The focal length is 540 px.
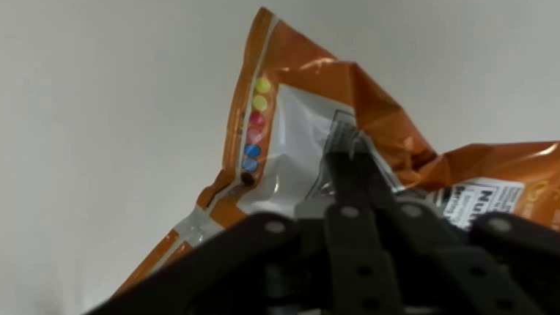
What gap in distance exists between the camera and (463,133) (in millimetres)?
249

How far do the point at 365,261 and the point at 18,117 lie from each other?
24.7cm

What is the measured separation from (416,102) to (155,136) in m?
0.131

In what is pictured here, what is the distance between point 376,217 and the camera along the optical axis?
0.427 feet

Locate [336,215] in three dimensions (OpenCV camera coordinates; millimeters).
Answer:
(13, 13, 128)

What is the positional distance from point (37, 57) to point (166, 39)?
0.073 m

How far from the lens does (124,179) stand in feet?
0.936

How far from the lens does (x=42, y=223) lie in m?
0.301

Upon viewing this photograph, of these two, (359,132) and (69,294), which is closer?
(359,132)

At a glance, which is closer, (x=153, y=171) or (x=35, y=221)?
(x=153, y=171)

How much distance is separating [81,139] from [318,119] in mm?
169

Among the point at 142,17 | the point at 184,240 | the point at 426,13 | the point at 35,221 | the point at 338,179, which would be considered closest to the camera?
the point at 338,179

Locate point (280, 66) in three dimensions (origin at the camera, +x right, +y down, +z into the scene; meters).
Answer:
(0.000, -0.028, 0.164)

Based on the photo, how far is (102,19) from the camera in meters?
0.264

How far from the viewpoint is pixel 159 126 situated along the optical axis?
0.898ft

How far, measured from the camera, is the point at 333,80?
0.528 feet

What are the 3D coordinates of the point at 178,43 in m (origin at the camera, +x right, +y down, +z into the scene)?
(-0.050, -0.056, 0.260)

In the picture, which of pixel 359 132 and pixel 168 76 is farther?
pixel 168 76

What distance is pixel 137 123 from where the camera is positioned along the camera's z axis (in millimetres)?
275

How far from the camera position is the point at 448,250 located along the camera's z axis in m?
0.107

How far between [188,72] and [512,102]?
0.151m

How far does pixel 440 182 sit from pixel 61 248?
0.228 metres

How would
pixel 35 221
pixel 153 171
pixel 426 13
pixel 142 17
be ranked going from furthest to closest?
pixel 35 221
pixel 153 171
pixel 142 17
pixel 426 13
